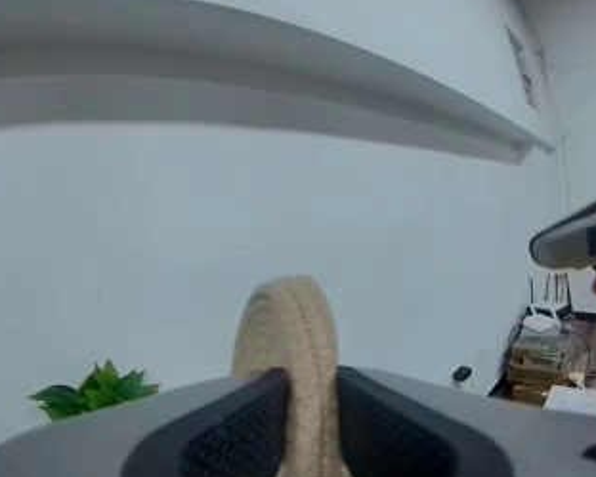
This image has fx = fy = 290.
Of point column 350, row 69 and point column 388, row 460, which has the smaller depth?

point column 388, row 460

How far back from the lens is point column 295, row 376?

about 106 mm

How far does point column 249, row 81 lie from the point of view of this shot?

about 624 mm

